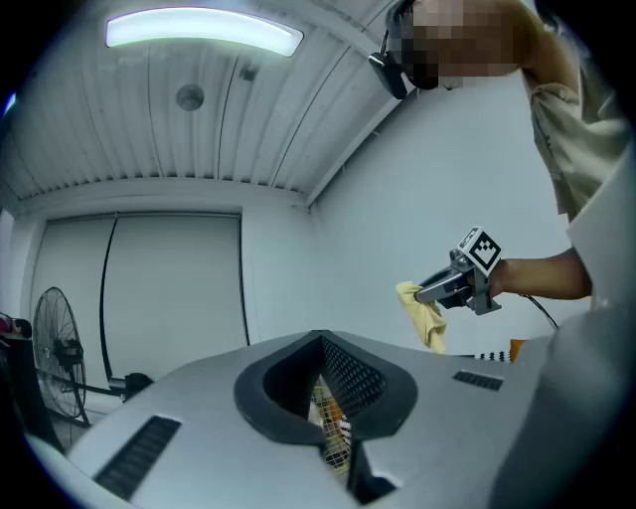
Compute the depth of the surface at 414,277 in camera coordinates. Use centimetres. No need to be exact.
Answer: 107cm
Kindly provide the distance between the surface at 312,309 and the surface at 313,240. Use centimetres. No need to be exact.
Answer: 94cm
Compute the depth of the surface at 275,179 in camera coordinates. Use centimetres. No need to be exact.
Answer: 184cm
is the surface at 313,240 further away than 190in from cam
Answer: no
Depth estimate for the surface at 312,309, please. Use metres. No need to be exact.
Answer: 1.72m
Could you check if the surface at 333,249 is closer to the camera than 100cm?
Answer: no
